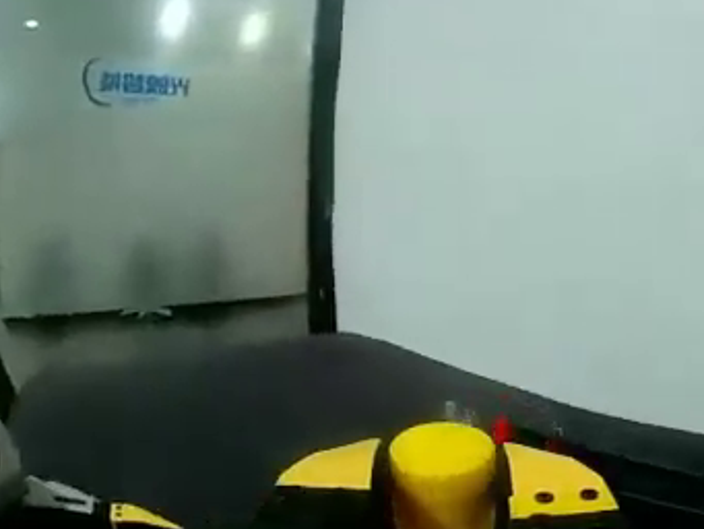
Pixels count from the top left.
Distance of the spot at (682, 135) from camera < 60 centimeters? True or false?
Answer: true
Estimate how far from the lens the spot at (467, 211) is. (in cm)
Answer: 64.5 centimeters
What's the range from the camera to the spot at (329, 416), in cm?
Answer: 53.6 centimeters
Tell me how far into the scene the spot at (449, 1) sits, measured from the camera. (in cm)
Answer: 63.6 centimeters
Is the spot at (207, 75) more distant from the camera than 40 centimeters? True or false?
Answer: true
